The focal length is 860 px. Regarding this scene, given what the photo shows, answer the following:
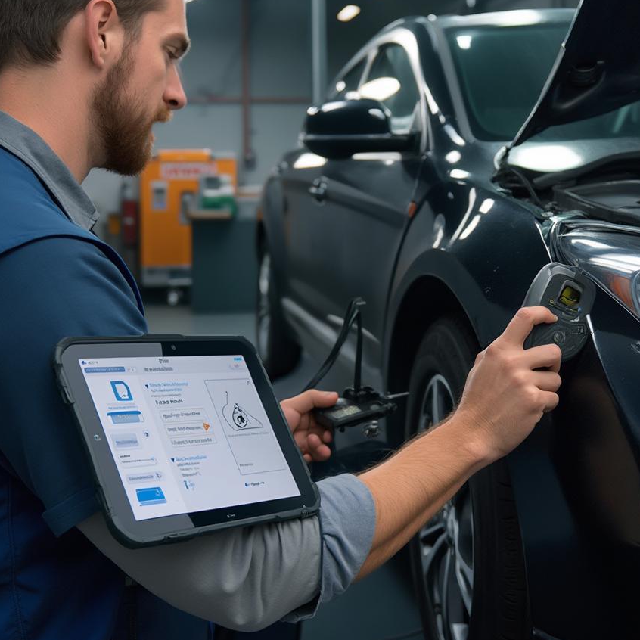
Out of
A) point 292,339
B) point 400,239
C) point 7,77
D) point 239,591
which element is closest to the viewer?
point 239,591

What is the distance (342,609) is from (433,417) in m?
0.62

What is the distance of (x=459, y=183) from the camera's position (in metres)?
1.68

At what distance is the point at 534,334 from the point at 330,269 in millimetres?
1566

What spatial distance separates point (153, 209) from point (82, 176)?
28.1ft

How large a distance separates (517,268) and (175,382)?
0.64m

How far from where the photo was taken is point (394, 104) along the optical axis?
8.18ft

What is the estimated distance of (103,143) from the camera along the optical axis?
1.07 metres

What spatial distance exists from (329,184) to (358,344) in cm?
135

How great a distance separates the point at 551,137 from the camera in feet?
5.94

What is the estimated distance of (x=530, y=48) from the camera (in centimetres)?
219

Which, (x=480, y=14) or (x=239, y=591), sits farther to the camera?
(x=480, y=14)

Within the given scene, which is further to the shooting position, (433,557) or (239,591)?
(433,557)

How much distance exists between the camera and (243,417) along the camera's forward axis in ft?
2.98

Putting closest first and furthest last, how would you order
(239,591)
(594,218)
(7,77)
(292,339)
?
(239,591) < (7,77) < (594,218) < (292,339)

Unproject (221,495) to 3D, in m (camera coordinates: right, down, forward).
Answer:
(-0.10, 0.17, 0.83)

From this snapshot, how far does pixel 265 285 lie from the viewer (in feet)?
13.3

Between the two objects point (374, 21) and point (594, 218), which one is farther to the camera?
point (374, 21)

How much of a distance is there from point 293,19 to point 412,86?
10309 millimetres

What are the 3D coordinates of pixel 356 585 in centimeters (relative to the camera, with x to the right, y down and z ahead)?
(9, 66, 216)

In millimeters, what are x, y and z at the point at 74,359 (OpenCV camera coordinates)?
(-218, 35, 761)

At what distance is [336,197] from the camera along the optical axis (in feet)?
8.31

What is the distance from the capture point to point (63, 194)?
978 mm
